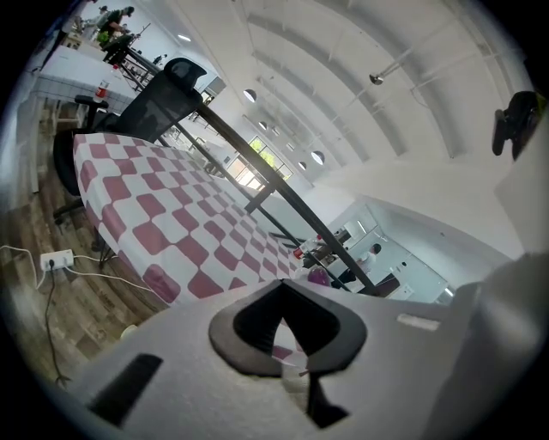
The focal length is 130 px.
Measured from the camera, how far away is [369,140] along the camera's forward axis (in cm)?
287.4

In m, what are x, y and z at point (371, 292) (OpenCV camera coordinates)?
(1.073, 0.839, 1.168)

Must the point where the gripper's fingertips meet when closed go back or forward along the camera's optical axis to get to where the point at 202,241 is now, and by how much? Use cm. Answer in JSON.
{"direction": "forward", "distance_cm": 25.7}

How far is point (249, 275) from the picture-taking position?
1.390 feet

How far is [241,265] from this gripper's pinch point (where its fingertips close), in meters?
0.365

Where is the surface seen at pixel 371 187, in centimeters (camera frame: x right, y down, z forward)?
(232.7, -77.0, 274.8)

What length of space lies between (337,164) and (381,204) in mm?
3257

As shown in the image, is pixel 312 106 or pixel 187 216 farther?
pixel 312 106

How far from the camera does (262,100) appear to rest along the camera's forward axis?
4.489m

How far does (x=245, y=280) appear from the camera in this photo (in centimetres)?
39.3

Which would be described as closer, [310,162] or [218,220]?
[218,220]

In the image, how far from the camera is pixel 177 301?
214 mm

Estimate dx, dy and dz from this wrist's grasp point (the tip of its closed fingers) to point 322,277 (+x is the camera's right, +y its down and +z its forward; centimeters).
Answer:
(8.1, 6.2, 12.8)

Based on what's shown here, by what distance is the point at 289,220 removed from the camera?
2.462 metres

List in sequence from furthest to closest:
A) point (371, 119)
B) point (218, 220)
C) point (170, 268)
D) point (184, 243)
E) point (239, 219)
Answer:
point (371, 119) > point (239, 219) > point (218, 220) > point (184, 243) > point (170, 268)

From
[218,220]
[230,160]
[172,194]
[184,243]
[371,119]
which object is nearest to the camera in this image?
[184,243]

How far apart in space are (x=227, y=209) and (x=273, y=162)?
5872 millimetres

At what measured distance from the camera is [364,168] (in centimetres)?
347.5

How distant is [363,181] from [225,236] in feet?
12.831

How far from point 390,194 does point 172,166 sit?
10.665 ft

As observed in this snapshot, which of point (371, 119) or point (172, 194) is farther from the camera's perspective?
point (371, 119)

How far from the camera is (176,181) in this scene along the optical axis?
43.7 cm

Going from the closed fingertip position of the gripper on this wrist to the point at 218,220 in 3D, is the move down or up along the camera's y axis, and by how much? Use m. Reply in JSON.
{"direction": "up", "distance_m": 0.047}

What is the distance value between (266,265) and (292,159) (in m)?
6.092

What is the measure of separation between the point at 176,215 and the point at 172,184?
0.543 feet

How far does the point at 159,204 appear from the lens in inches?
12.14

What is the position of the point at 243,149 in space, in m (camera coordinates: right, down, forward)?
(-0.216, -0.434, 0.746)
